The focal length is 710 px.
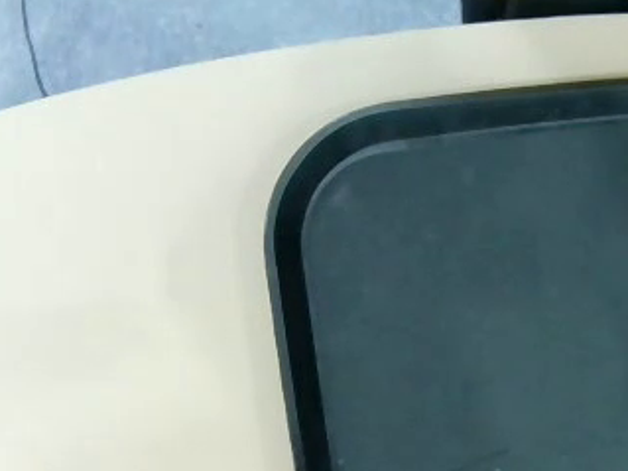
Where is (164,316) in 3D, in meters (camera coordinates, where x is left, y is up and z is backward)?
(0.066, -0.034, -0.305)

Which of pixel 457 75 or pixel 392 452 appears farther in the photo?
pixel 457 75

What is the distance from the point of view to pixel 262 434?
0.957 ft

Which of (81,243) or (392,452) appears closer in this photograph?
(392,452)

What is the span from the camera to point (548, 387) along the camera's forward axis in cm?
28.2

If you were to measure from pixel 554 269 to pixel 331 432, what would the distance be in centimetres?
11.7

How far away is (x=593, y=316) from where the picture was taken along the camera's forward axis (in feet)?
0.939

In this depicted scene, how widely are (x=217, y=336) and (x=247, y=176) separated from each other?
7.1 cm

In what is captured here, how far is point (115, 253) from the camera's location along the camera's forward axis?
1.024 feet

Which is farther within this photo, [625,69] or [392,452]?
[625,69]

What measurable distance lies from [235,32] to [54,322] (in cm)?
103.9

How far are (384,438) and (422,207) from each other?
0.323ft

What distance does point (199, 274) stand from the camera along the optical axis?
12.09 inches

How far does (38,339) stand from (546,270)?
22.8cm

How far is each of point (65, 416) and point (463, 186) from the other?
0.203 meters

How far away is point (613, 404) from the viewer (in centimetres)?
27.8

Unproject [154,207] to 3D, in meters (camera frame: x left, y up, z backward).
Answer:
(0.071, 0.013, -0.315)

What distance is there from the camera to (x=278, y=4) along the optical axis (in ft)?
4.159

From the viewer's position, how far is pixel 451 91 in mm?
314

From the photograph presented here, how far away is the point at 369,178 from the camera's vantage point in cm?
30.6

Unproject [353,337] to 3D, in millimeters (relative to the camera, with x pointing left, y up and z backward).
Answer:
(-16, -42, -293)
